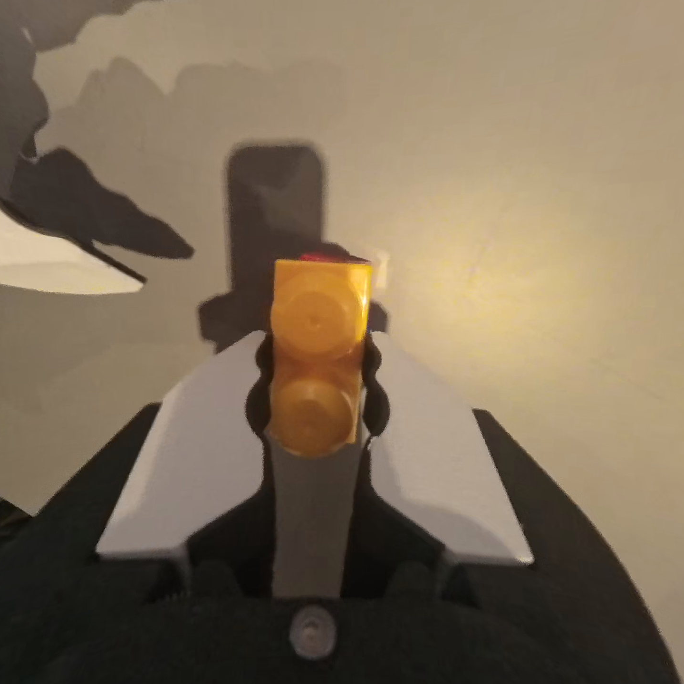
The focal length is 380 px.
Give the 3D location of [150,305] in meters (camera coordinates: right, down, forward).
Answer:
(-0.112, -0.020, 0.218)

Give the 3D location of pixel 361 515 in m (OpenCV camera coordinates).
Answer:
(0.004, 0.035, 0.075)

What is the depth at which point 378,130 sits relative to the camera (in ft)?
0.617

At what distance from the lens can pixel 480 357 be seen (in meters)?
0.208

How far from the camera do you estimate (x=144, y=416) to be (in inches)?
3.36

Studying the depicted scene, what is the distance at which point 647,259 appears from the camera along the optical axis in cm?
19.1

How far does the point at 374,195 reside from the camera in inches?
7.66

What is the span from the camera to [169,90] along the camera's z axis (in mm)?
191

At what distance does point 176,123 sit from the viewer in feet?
0.638

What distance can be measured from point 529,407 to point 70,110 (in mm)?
287

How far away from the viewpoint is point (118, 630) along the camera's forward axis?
0.146ft

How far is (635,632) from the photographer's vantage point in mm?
54

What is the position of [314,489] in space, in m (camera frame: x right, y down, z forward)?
(-0.018, 0.095, 0.236)

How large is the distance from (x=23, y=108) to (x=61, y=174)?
0.035 m
